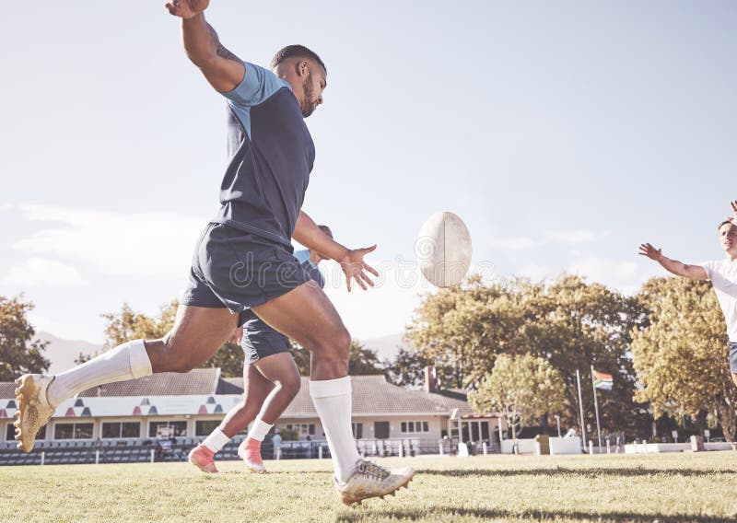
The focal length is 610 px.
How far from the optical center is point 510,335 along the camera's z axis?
50.5 meters

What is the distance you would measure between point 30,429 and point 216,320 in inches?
48.5

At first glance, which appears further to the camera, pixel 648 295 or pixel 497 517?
pixel 648 295

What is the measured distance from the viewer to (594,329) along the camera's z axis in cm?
5219

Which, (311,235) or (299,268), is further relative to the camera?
(311,235)

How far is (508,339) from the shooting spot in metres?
50.4

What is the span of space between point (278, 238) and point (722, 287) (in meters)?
5.81

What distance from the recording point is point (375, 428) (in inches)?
2041

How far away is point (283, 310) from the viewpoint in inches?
132

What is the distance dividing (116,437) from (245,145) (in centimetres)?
4765

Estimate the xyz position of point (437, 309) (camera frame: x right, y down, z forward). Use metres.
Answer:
(6.01, 4.23, 53.62)

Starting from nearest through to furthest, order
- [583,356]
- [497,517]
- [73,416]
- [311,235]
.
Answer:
[497,517] < [311,235] < [73,416] < [583,356]

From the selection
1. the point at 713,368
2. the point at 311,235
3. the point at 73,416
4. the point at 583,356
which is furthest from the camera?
the point at 583,356

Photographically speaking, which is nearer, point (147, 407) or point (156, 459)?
point (156, 459)

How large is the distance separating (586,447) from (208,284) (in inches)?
1877

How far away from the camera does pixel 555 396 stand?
42.8 metres

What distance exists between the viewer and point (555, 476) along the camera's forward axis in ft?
17.3

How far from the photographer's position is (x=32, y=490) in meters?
4.92

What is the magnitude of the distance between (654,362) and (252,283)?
105 ft

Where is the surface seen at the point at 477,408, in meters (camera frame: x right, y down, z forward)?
(7.93, 10.67, 44.50)

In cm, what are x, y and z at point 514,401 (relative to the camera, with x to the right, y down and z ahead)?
(1027, 988, 4309)

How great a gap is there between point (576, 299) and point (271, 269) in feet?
171

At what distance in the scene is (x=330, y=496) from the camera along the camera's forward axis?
13.5 ft
